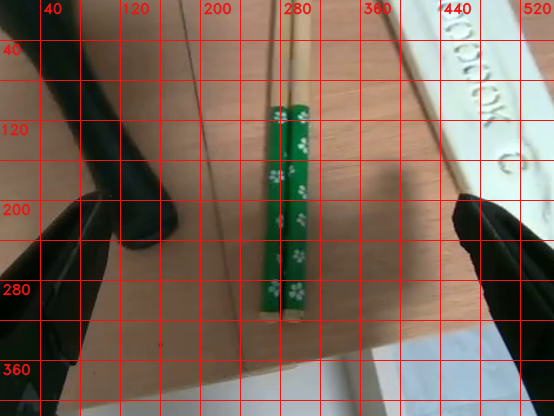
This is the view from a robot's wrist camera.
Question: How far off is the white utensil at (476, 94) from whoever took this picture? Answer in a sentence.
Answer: From the look of it, the white utensil at (476, 94) is 170 mm from the camera.

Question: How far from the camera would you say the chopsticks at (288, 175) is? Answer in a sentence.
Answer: The chopsticks at (288, 175) sit 160 mm from the camera.

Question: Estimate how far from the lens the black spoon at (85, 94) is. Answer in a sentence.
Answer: The distance between the lens and the black spoon at (85, 94) is 160 mm.

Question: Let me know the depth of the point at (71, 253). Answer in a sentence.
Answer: The camera depth at the point at (71, 253) is 93 mm.

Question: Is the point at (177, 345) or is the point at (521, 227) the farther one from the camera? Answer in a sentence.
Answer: Comparing the point at (521, 227) and the point at (177, 345), the more distant object is the point at (177, 345).

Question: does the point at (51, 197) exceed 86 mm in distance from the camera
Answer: Yes

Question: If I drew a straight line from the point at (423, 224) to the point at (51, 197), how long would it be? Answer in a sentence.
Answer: The straight-line distance between the point at (423, 224) and the point at (51, 197) is 132 mm.

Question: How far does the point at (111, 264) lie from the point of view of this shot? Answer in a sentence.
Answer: In camera coordinates, the point at (111, 264) has a depth of 150 mm.

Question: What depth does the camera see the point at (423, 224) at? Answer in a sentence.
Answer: The estimated depth of the point at (423, 224) from the camera is 160 mm.

